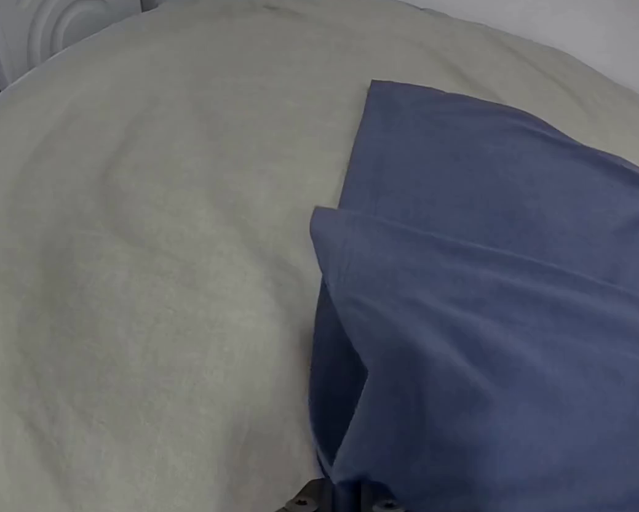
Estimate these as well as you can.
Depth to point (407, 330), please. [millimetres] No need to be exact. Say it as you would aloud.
One hundred fifty-four millimetres
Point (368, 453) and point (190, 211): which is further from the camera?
Point (190, 211)
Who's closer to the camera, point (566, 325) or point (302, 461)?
Point (302, 461)
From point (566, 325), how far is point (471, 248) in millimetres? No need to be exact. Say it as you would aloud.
Seventy millimetres
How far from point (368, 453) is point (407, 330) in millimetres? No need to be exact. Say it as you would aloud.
Fifty-nine millimetres
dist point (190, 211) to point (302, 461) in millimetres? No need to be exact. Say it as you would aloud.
One hundred thirty-eight millimetres
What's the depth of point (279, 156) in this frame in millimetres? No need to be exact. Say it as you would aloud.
Two hundred sixteen millimetres
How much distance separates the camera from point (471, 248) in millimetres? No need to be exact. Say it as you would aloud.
One hundred eighty-eight millimetres
